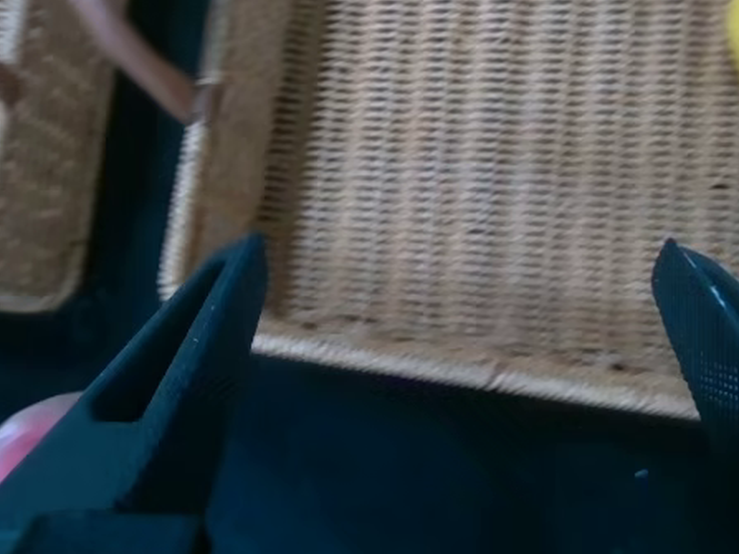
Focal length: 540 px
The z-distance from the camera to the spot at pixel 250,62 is 248 millimetres.
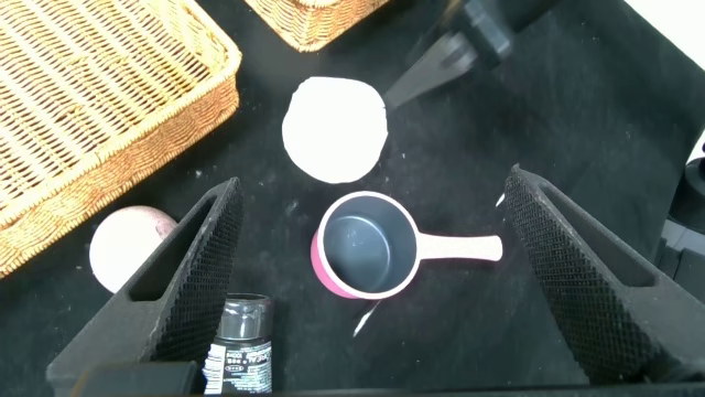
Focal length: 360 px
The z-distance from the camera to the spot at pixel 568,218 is 94 millimetres.
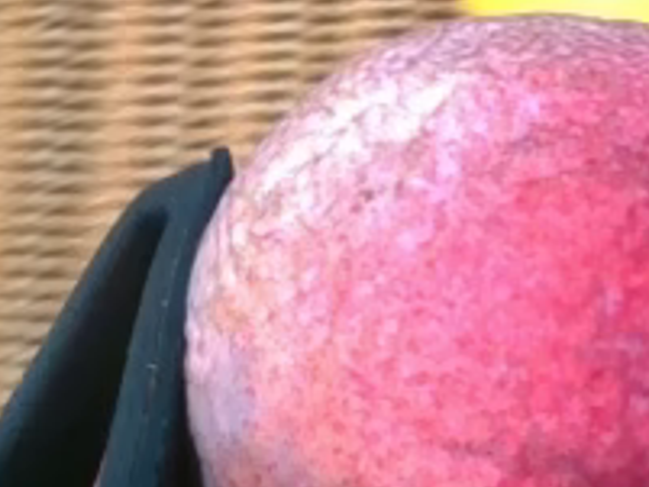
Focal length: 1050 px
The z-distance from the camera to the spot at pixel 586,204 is 84 millimetres.
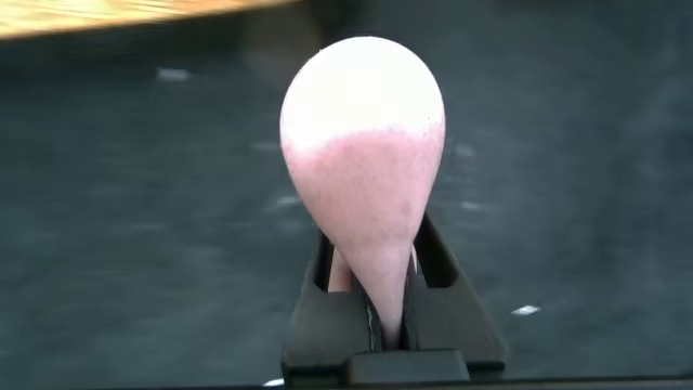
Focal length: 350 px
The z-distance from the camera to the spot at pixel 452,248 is 259 millimetres.
